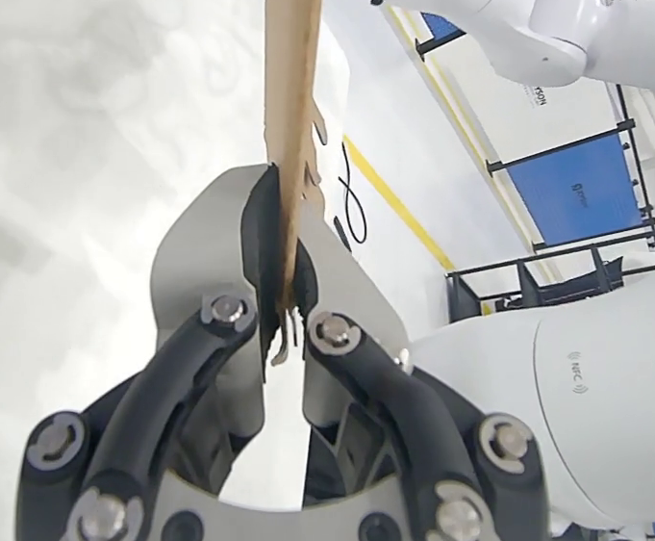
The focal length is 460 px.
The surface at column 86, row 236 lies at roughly 27 cm from the camera.
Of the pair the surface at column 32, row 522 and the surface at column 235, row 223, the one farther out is the surface at column 235, row 223.
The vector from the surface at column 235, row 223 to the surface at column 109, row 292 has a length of 20 cm.
